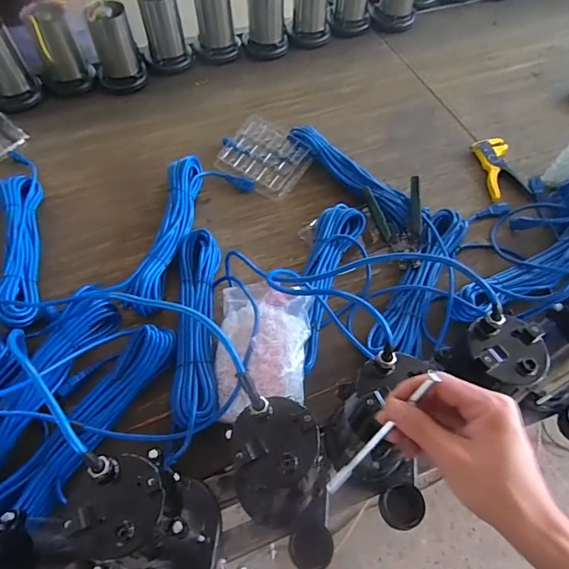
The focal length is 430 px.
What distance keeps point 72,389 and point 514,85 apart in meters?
1.22

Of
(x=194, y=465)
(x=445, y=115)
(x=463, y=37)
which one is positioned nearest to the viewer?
(x=194, y=465)

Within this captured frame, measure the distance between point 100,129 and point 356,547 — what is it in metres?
1.31

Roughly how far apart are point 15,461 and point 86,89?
86.6 cm

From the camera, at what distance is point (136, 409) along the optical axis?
67.3cm

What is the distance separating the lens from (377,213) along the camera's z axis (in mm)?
799

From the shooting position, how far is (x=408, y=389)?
0.34 m

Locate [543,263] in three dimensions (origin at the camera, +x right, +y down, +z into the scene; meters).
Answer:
(0.451, -0.037, 0.748)

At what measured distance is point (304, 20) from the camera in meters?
1.15

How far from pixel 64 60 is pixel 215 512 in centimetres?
104.2

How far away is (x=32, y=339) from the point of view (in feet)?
2.22

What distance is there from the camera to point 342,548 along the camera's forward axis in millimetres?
1240

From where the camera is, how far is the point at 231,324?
0.67m

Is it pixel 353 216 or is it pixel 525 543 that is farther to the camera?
pixel 353 216

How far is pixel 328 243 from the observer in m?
0.77

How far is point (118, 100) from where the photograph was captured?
3.437 feet

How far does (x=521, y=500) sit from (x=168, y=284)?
0.61 metres

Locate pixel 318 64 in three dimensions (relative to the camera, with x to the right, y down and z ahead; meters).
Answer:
(0.095, -0.610, 1.193)

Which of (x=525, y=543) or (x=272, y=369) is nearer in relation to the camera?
(x=525, y=543)

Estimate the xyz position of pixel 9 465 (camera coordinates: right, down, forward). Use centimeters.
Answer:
(-37.6, 24.8, 58.8)

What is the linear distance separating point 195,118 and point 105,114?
217mm

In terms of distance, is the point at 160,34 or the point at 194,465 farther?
the point at 160,34

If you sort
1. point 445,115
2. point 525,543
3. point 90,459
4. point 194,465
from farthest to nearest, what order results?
point 445,115 → point 194,465 → point 90,459 → point 525,543
